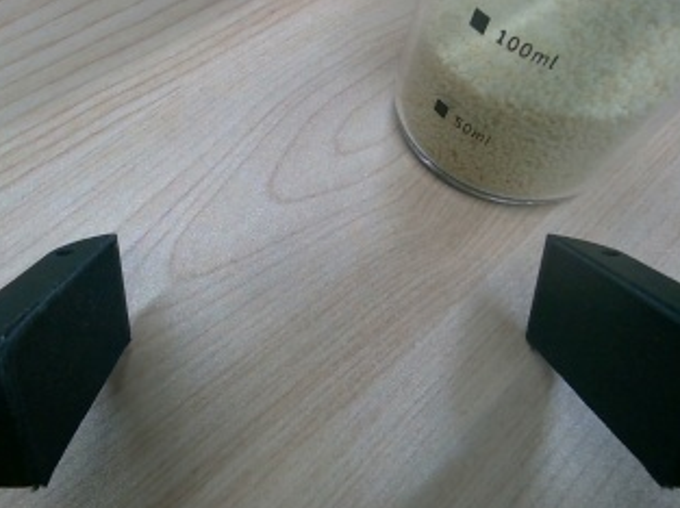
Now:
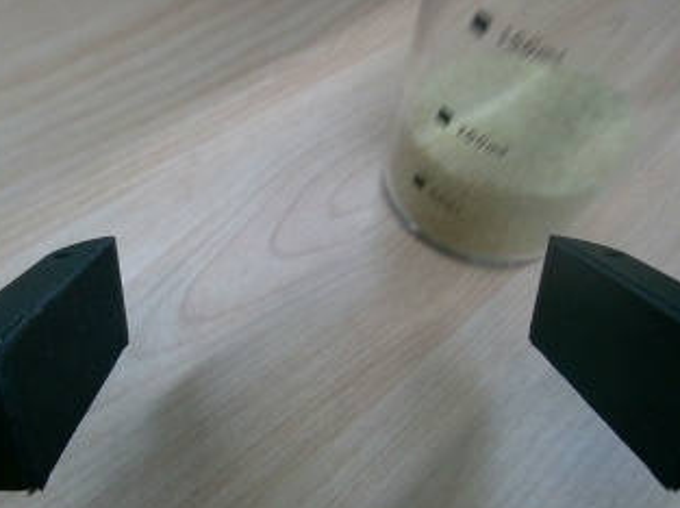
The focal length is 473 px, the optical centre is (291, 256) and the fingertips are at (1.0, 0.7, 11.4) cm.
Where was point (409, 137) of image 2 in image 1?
[430, 55]
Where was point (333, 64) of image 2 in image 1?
out of view
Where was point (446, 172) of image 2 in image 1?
[476, 94]
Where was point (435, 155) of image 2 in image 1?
[462, 74]
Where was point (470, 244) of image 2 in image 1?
[497, 181]
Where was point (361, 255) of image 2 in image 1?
[373, 197]
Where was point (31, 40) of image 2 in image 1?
out of view
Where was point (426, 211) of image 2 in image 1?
[447, 145]
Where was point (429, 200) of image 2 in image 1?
[452, 131]
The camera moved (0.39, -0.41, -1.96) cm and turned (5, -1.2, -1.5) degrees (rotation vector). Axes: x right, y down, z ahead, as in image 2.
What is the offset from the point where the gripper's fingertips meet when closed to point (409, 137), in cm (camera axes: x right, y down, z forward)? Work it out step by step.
In image 1: (430, 55)
Lens distortion: small
Corrected for the turn = (430, 55) rotated by (-5, 1.2, 1.5) degrees = (441, 105)
Shift in x = 441 - 409 = 32 px
Pixels from centre = 441 - 291 = 150 px
Depth = (focal length * move right - pixels from centre * move ahead) / shift = (473 * 0.39 - 150 * (-1.96)) / 32 = (184.47 - (-294)) / 32 = 478.47 / 32 = 15.0 cm
Right of the camera = (x - centre x) * depth / focal length = (409 - 291) * 15.0 / 473 = 3.7 cm
Down from the camera = (y - centre y) * depth / focal length = (137 - 256) * 15.0 / 473 = -3.8 cm
Offset = (right, down, depth) - fingertips = (3.7, -3.8, 15.0) - (1.0, 0.7, 11.4) = (2.7, -4.5, 3.6) cm
Would closing now pinch that exact spot? no
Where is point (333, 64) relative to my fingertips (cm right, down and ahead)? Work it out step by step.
In image 1: out of view, so can't triangulate
Depth ~ 21.5 cm
Right of the camera = (x - centre x) * depth / focal length = (333 - 291) * 21.5 / 473 = 1.9 cm
Down from the camera = (y - centre y) * depth / focal length = (64 - 256) * 21.5 / 473 = -8.7 cm
Offset = (right, down, depth) - fingertips = (1.9, -8.7, 21.5) - (1.0, 0.7, 11.4) = (0.9, -9.4, 10.1) cm
Would closing now pinch that exact spot? no
